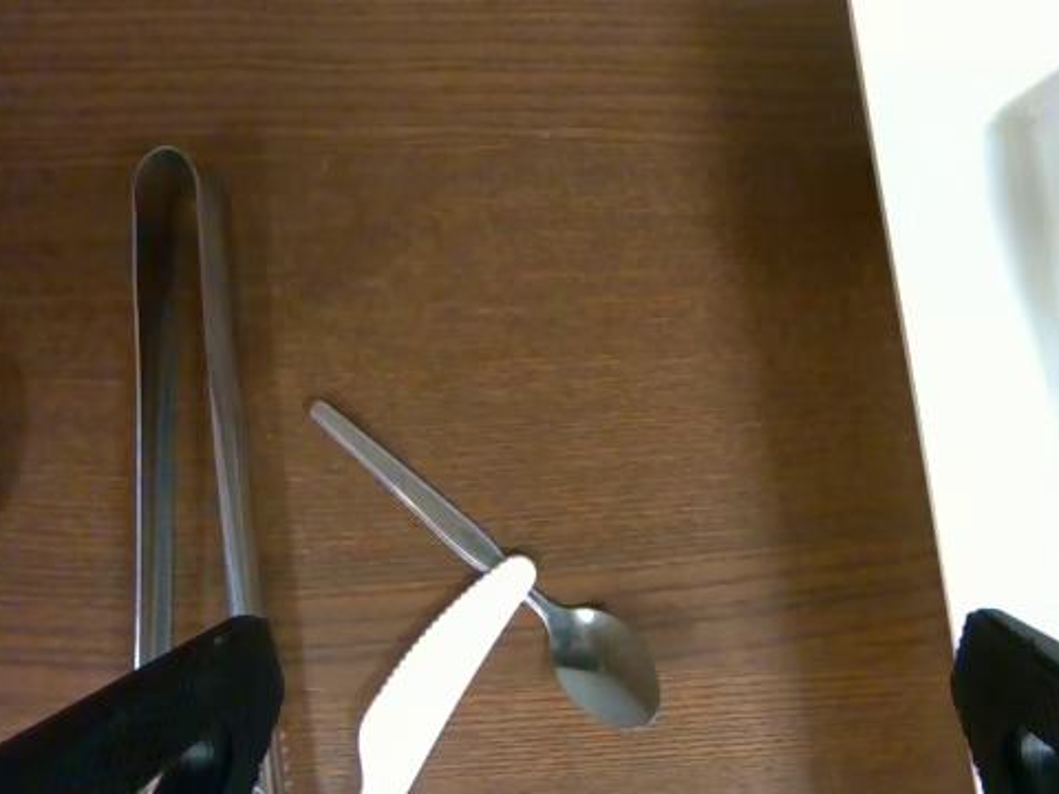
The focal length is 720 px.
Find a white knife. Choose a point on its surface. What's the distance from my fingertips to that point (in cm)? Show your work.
Where the fingertips would meet: at (615, 652), depth: about 9.5 cm
White knife: at (422, 693), depth: about 21.8 cm
Ahead = object depth - fingertip depth = 21.8 - 9.5 = 12.3 cm
Right of the fingertips: about -6.0 cm
Down from the fingertips: about 5.6 cm
Distance = sqrt(ahead^2 + right^2 + down^2) = sqrt(12.3^2 + (-6.0)^2 + 5.6^2) = 14.8 cm
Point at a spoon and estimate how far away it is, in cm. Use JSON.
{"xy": [607, 676], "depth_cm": 21.0}
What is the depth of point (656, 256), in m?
0.24
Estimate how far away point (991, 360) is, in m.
0.24
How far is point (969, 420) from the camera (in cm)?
23.6
